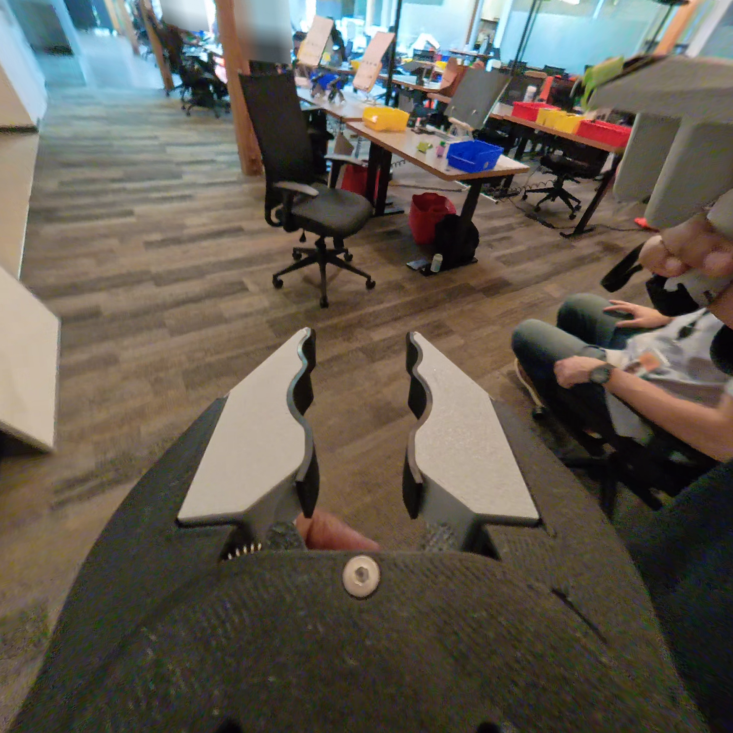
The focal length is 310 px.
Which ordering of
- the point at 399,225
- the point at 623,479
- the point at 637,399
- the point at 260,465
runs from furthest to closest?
the point at 399,225 > the point at 623,479 > the point at 637,399 > the point at 260,465

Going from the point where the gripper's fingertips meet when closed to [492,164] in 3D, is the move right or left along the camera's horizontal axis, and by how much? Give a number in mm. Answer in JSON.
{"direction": "right", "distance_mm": 799}

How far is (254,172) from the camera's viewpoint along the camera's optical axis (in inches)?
134.52

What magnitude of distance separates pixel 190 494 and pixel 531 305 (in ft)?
8.366

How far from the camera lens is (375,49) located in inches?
110.87

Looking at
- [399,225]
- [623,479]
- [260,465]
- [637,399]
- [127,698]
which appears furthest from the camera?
[399,225]

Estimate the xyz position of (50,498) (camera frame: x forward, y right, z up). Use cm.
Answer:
(110.3, -113.3, -47.5)

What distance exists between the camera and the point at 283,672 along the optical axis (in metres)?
0.041

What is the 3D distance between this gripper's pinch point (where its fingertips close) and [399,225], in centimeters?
313.5

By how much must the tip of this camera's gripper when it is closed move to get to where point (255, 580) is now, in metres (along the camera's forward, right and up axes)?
(-0.103, -0.018, -0.049)

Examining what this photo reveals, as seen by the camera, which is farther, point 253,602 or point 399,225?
point 399,225

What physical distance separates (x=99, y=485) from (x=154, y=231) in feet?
6.829

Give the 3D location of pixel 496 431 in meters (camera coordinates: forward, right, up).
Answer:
(0.082, 0.035, -0.018)

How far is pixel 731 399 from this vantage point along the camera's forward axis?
60.9 cm

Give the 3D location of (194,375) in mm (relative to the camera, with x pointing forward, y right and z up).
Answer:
(1533, -859, -45)

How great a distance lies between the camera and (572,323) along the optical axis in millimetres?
1324

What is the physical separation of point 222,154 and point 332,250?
293.8cm

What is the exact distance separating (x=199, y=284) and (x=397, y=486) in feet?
5.835

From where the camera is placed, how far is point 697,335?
0.737 meters

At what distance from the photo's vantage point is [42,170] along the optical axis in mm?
2948

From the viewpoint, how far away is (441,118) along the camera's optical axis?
13.328 feet

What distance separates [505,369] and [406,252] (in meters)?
1.377

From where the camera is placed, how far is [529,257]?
2.762 meters

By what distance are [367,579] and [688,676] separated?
0.678ft

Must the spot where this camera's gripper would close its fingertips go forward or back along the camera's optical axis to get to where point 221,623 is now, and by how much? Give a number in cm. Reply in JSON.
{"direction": "back", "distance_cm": 10.8}

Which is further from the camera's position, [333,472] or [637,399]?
[333,472]

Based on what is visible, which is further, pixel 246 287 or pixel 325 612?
pixel 246 287
